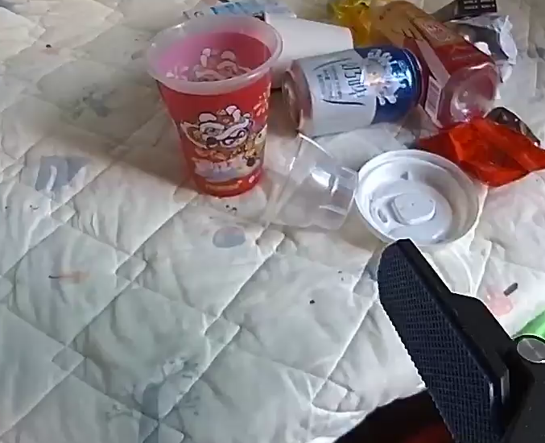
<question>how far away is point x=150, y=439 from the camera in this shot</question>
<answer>26 centimetres</answer>
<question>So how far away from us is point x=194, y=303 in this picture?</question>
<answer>31 centimetres</answer>
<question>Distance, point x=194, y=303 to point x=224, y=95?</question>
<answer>13 centimetres</answer>
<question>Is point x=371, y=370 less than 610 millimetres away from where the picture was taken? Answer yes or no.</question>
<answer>yes</answer>
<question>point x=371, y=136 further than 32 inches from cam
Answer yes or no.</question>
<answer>no</answer>
